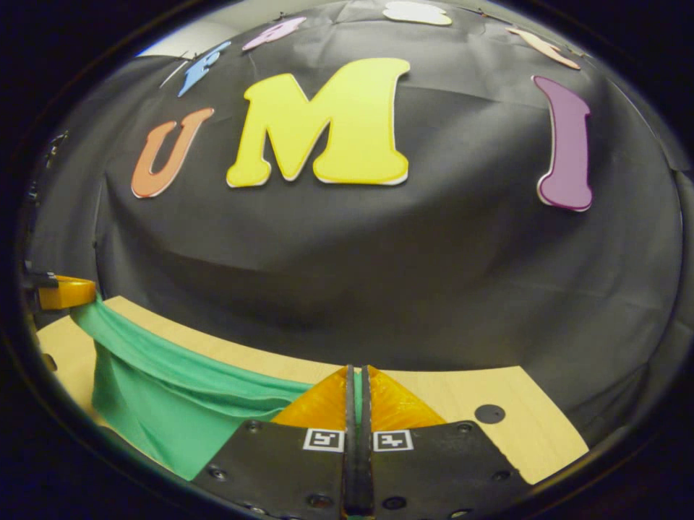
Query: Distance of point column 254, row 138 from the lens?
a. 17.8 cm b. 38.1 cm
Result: b
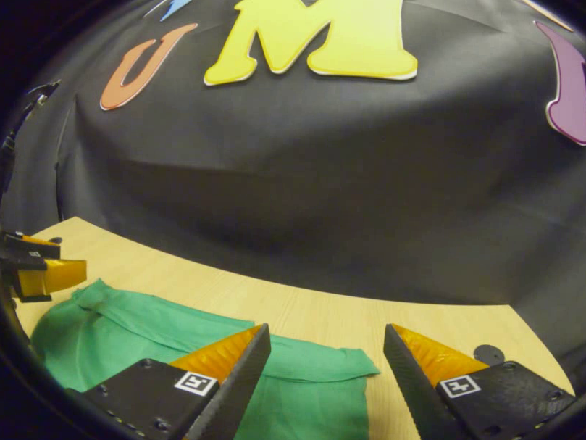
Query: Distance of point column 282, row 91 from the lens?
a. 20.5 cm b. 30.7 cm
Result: b
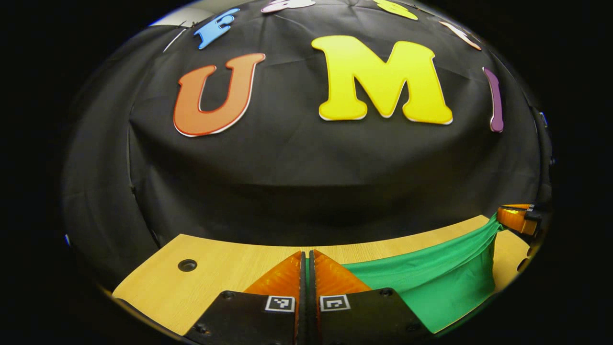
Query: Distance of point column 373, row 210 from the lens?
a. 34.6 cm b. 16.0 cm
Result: a
